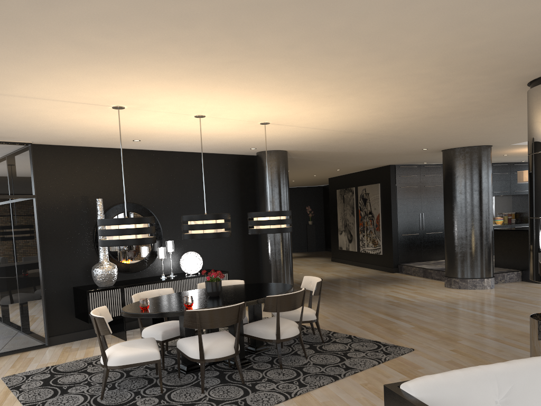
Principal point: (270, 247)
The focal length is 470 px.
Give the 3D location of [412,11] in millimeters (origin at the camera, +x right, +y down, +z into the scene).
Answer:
(797, -1328, 2622)

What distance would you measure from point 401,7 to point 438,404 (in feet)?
6.87

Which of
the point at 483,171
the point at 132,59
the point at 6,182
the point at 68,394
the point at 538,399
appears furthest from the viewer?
the point at 483,171

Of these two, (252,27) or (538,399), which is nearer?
(538,399)

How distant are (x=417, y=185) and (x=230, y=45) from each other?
32.1 feet

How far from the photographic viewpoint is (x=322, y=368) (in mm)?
4857

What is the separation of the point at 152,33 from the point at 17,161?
13.9ft

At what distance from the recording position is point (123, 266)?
6983 millimetres

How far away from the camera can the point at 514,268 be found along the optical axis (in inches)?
388

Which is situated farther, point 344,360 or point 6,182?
point 6,182

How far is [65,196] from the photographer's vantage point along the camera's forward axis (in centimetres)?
647

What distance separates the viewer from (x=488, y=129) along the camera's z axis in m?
6.96

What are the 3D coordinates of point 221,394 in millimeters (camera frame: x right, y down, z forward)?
(-454, 1345, 4287)

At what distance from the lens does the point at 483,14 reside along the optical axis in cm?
271

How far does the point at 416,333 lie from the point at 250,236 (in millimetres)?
3571

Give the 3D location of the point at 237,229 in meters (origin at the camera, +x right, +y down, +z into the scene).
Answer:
(-0.59, -0.32, 8.32)

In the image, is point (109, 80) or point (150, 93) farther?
point (150, 93)

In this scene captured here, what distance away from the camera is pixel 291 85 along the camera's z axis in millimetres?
4007

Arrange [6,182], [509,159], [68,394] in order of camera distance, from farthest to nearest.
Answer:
[509,159]
[6,182]
[68,394]

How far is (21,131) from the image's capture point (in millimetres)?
5361

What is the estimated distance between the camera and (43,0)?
2278 millimetres

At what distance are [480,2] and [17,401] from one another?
16.0 feet

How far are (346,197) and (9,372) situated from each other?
1059cm
